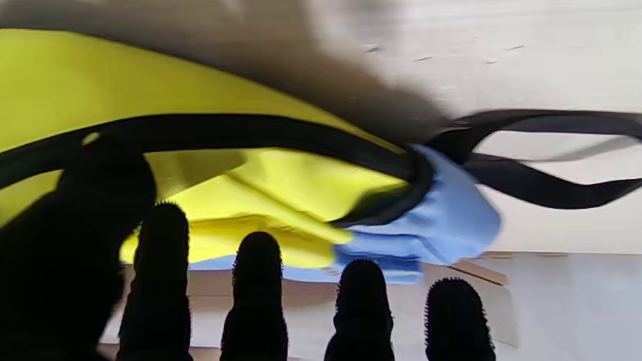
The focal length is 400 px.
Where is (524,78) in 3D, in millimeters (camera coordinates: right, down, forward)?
(94, -48, 199)

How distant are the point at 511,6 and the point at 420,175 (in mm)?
77

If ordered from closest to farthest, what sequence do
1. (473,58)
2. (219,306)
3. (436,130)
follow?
(473,58) → (436,130) → (219,306)

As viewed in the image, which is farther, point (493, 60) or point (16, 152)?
point (493, 60)

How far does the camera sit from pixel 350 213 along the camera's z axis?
0.204 meters

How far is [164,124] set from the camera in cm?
13.6

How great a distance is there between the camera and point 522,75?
19.8 centimetres

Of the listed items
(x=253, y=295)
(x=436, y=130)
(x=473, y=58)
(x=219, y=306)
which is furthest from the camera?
(x=219, y=306)

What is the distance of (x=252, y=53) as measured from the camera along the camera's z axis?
18.0 cm

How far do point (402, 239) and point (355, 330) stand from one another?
0.113 meters

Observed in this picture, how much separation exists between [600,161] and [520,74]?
0.446 feet

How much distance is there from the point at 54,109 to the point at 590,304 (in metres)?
0.770

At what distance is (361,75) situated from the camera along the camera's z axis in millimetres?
197

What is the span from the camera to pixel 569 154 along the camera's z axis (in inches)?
11.09

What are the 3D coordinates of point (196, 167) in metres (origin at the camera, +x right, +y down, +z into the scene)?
(-0.048, -0.005, 0.148)

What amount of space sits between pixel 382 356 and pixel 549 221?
1.315 ft

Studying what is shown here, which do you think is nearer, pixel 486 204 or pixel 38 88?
pixel 38 88

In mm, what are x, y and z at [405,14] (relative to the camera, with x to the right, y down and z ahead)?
(32, -64, 159)

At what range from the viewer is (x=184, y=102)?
0.460 ft

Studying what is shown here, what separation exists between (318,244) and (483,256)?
1.777 ft

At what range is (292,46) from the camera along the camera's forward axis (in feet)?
0.578

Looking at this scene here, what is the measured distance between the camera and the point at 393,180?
0.191 m

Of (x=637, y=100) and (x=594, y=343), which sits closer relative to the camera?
(x=637, y=100)
